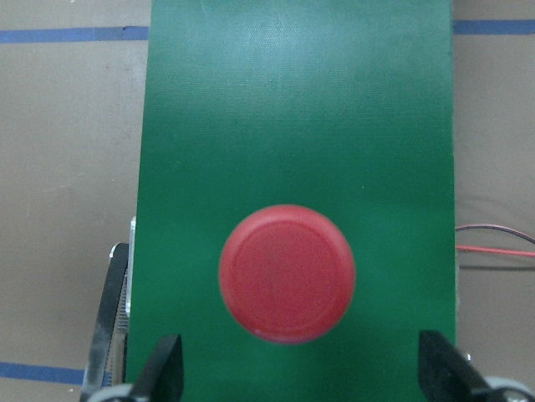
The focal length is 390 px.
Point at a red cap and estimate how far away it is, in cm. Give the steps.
Pixel: (287, 264)
Opposite edges: (287, 205), (287, 342)
Span in the image = 342 - 205 = 137 px
Physical span ≈ 5.1 cm
Depth = focal length × physical span / span in the image = 390 × 5.1 / 137 = 14.5 cm
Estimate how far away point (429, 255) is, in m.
0.173
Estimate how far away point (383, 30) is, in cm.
18.4
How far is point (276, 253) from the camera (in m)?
0.144
